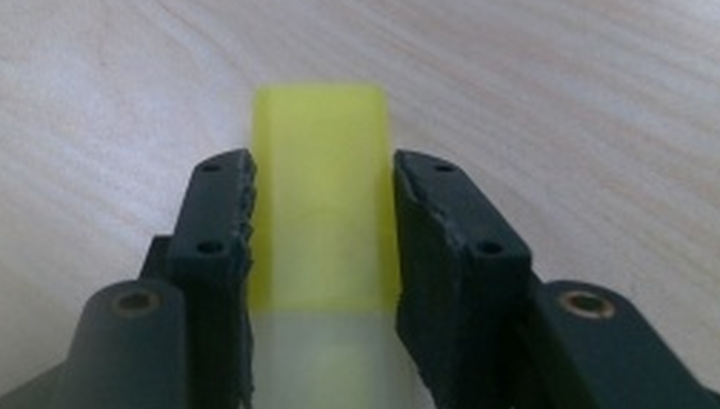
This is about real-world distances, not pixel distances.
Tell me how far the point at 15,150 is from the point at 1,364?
41 mm

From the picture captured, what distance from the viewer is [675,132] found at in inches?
5.21

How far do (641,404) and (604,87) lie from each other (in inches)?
3.54

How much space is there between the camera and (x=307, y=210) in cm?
9.2

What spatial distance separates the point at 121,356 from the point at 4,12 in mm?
102

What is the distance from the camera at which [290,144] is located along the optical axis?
95 mm

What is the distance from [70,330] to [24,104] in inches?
1.88

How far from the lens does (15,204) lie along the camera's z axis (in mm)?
109

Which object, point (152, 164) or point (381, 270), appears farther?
point (152, 164)

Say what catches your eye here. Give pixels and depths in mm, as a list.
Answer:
- yellow-capped marker (324, 181): 94 mm

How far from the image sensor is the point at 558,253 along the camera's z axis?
0.120 meters

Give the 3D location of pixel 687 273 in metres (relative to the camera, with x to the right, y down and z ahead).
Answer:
(0.058, 0.012, 0.121)

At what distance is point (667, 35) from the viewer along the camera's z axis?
0.465 ft

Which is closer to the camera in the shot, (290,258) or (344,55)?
(290,258)

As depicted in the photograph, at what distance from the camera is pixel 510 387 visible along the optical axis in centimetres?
7.8

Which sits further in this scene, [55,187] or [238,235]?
[55,187]

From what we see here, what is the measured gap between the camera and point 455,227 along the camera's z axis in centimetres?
7.8

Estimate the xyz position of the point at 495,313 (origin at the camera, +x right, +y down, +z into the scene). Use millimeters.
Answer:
(15, 12, 75)
